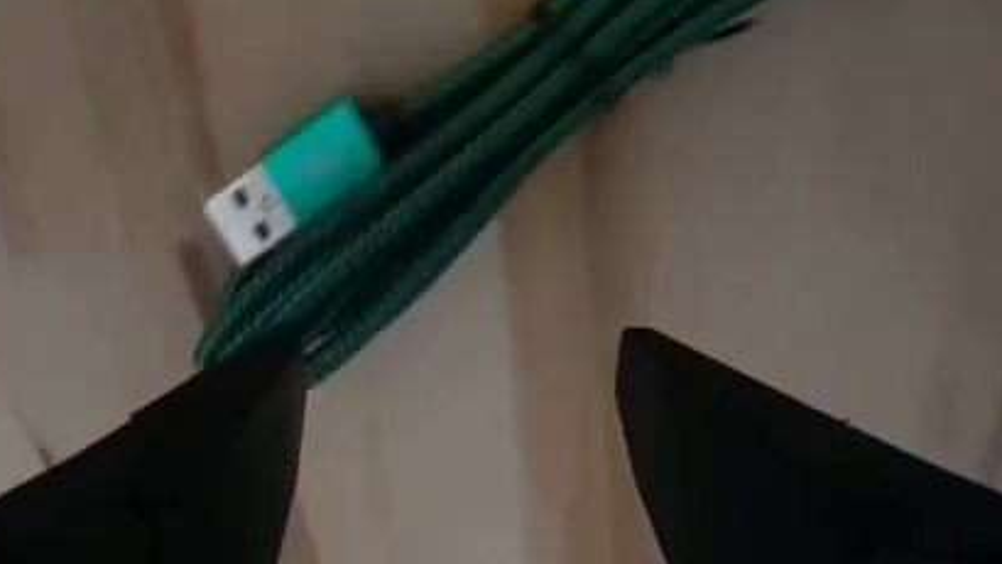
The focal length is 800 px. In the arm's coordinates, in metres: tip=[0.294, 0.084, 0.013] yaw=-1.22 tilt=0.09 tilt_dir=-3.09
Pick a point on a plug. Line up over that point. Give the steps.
Plug: at (319, 163)
Going straight down, the gripper lands at: (469, 271)
Offset right in the image ≈ -0.023 m
Offset up in the image ≈ 0.023 m
Image right, in the arm's axes = (cos(yaw), sin(yaw)) = (cos(-1.22), sin(-1.22)) = (0.344, -0.939)
Image up, in the arm's axes = (-sin(yaw), cos(yaw)) = (0.939, 0.344)
Move = offset right × image right + offset up × image up = -0.023 × (0.344, -0.939) + 0.023 × (0.939, 0.344) = (0.014, 0.030) m
Target = tip + move = (0.294, 0.084) + (0.014, 0.030) = (0.308, 0.114) m
Distance to move = √(0.014² + 0.030²) = 0.033 m
Already lined up (within 0.02 m)? 0.033 ≥ 0.02, so no
